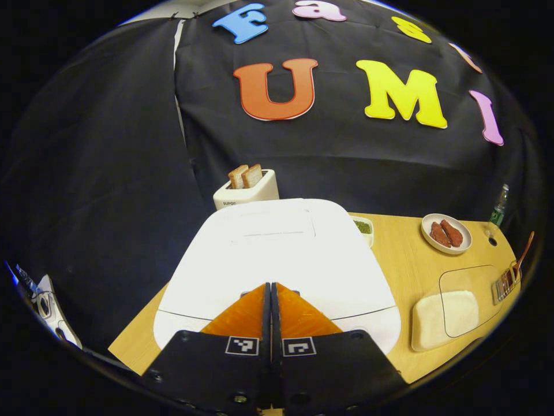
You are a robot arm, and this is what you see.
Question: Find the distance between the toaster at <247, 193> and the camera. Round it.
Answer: Roughly 42 cm

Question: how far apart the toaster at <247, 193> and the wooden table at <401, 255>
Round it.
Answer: Roughly 41 cm

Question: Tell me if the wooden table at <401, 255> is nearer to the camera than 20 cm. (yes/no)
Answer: No

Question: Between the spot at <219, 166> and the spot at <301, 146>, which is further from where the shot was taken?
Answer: The spot at <219, 166>

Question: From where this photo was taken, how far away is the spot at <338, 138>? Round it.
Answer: Roughly 55 cm

